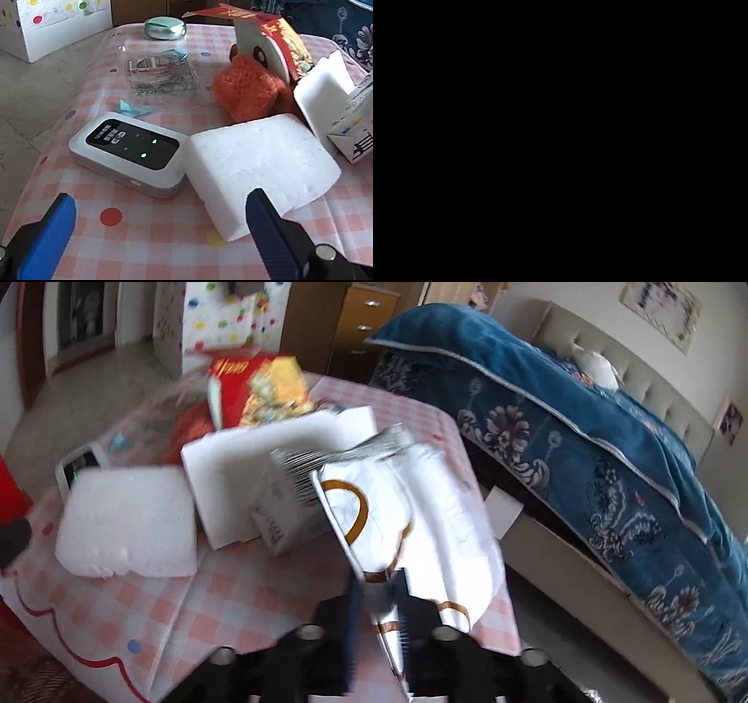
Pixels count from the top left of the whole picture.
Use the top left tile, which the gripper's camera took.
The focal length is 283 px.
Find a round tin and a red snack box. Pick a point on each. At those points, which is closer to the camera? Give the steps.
Round tin: at (165, 28), depth ≈ 41.3 cm
Red snack box: at (276, 37), depth ≈ 23.4 cm
Depths: 23.4 < 41.3
Closer to the camera: red snack box
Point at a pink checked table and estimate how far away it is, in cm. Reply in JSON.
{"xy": [161, 253], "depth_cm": 15.9}
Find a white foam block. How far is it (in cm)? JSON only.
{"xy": [262, 166], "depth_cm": 16.8}
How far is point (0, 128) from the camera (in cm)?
93.3
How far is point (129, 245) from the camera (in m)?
0.164
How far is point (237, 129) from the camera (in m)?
0.186
